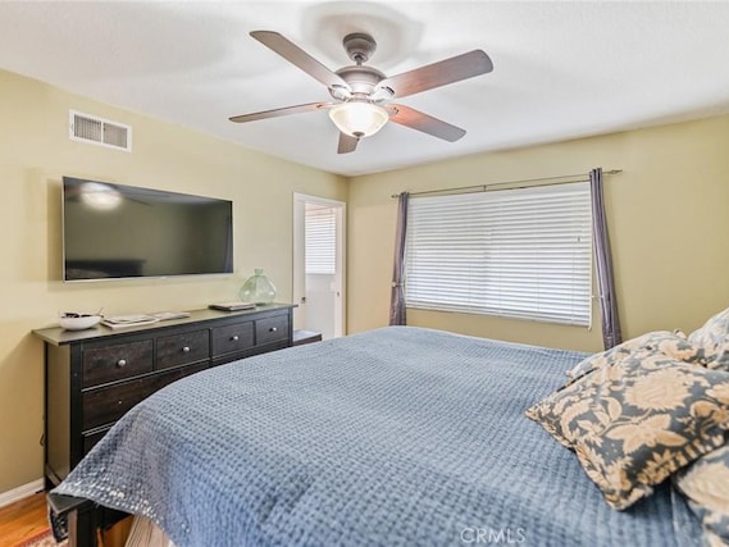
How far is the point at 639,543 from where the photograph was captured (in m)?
0.66

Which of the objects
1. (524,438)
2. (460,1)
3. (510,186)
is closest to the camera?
(524,438)

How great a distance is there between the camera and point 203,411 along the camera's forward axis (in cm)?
126

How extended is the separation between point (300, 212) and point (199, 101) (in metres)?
1.70

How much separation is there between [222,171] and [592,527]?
3.43 m

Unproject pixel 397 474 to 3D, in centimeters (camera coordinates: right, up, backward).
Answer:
(8, -49, -88)

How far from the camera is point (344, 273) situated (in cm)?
466

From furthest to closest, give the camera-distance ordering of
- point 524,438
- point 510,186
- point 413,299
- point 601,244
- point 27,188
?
point 413,299
point 510,186
point 601,244
point 27,188
point 524,438

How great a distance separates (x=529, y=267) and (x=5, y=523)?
396cm

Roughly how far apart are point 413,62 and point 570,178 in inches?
76.9

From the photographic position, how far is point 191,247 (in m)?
3.03

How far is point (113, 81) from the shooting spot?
224 cm

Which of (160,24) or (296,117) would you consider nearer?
(160,24)

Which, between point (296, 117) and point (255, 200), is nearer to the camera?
point (296, 117)

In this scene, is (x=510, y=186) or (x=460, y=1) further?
(x=510, y=186)

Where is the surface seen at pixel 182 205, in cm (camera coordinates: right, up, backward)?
(-143, 54, -295)

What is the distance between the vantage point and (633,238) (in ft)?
9.38

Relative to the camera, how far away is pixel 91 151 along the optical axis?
254 cm

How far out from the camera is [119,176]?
2.67 metres

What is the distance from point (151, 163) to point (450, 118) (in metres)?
2.29

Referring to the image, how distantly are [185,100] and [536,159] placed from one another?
2.88 m

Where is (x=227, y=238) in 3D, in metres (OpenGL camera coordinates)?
(-1.21, 0.31, -3.30)

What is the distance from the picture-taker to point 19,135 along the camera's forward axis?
7.32 ft
